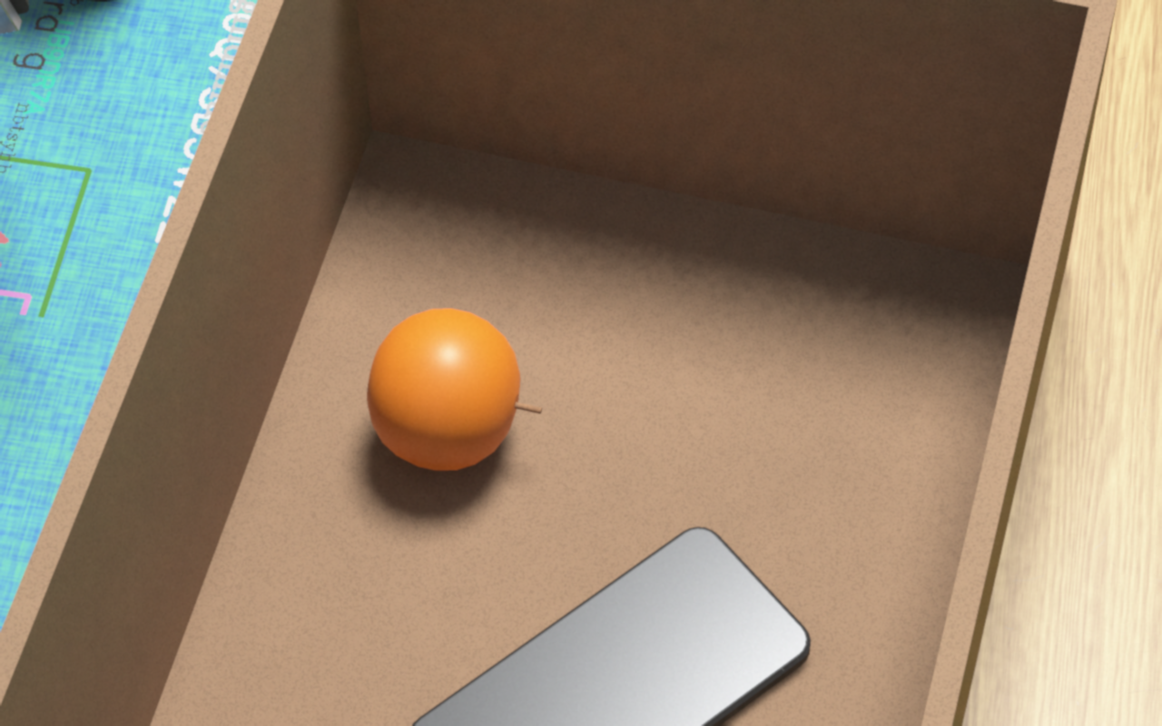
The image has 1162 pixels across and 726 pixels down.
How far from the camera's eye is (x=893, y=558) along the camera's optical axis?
1.23 metres

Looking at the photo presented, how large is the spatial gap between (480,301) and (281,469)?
108 mm

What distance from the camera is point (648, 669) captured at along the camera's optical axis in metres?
1.19

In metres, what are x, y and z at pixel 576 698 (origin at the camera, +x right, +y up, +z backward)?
(-0.002, -0.124, -1.188)

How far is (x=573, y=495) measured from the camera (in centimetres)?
124.4

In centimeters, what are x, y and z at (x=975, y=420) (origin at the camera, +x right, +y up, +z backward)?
(15.4, -2.3, -125.9)

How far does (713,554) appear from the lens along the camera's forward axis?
4.001ft

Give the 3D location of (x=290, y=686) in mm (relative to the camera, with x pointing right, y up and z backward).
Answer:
(-109, -121, -1202)

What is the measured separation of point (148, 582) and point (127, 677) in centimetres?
3.5

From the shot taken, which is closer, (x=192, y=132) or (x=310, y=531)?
(x=310, y=531)

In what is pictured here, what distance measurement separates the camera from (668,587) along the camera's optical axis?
1212 millimetres

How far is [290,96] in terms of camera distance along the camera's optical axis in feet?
3.94

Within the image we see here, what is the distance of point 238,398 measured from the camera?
4.002ft

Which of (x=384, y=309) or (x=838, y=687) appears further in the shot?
(x=384, y=309)

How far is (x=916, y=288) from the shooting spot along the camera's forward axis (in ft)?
4.24

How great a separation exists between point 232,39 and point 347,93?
0.11m

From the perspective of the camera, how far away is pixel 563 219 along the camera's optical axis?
51.72 inches

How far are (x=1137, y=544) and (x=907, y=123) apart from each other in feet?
0.60

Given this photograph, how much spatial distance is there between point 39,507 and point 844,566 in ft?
1.02

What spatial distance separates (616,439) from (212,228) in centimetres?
20.3
